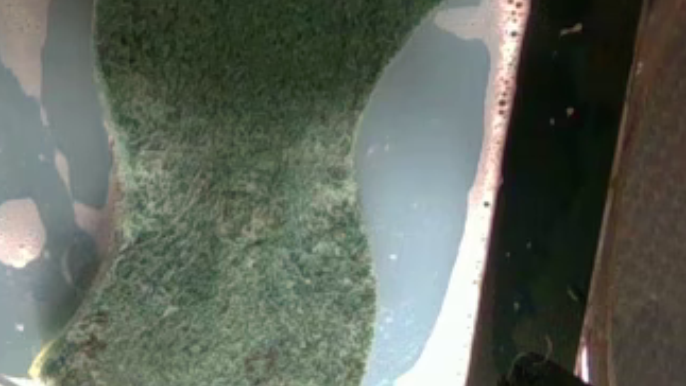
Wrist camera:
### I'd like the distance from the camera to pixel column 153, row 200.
around 14.1 cm

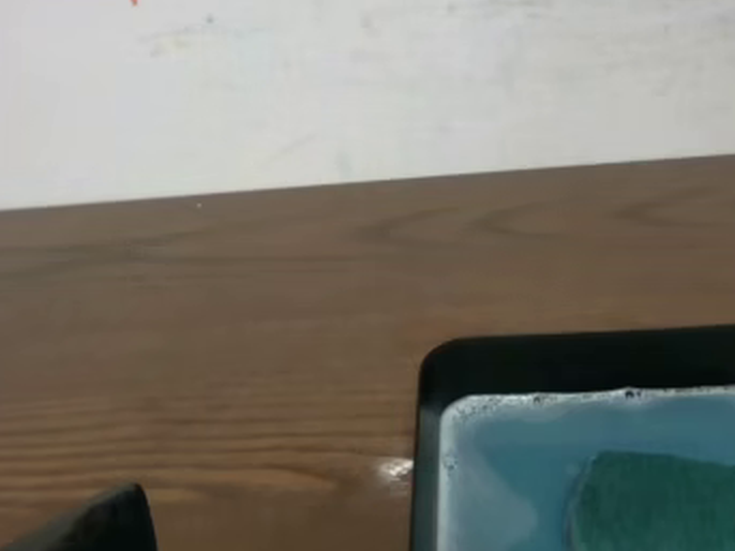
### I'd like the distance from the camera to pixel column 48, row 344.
around 46.1 cm

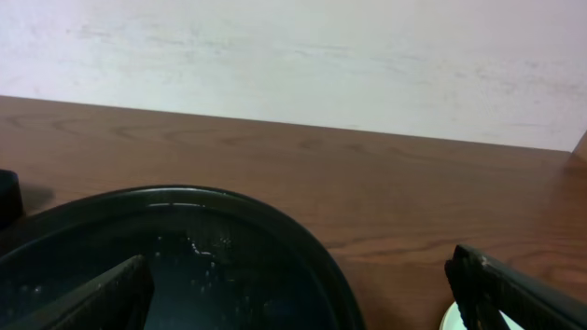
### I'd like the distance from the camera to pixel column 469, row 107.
around 59.4 cm

